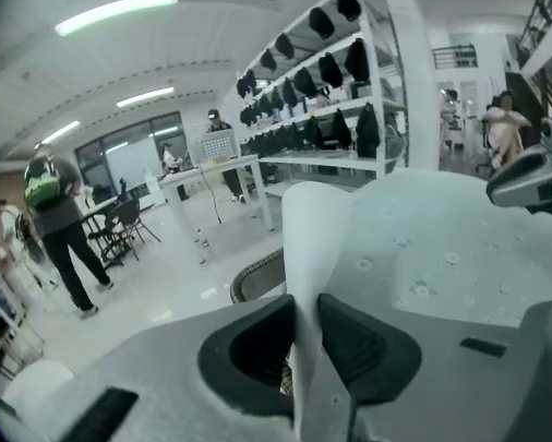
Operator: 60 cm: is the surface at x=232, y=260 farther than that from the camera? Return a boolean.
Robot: True
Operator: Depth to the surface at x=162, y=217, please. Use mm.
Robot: 3159 mm.
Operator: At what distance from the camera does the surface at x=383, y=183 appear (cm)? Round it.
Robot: 42 cm.
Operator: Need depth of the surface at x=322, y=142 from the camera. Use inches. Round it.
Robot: 48 in.
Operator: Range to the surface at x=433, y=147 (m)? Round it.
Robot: 0.82 m.
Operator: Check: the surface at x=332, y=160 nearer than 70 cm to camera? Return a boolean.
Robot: False
